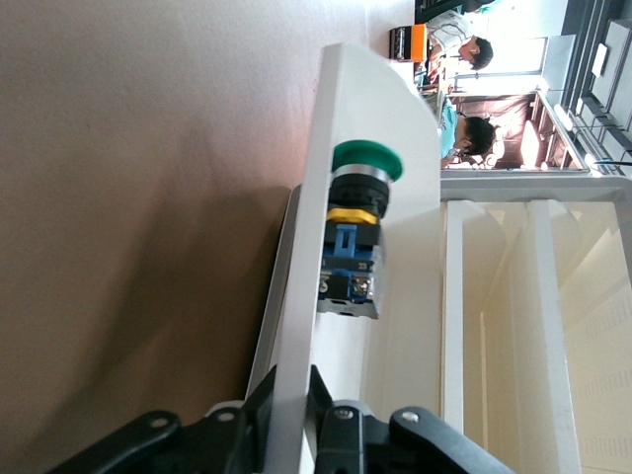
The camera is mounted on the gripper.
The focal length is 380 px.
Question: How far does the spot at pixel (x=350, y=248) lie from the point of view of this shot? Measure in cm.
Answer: 17.7

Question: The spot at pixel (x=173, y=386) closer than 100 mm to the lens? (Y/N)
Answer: N

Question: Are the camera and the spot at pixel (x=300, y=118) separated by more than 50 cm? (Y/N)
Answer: N

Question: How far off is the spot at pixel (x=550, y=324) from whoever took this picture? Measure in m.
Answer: 0.265

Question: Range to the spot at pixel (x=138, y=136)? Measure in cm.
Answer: 18.3

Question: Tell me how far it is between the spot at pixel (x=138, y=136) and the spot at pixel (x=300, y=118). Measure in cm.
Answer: 21.8

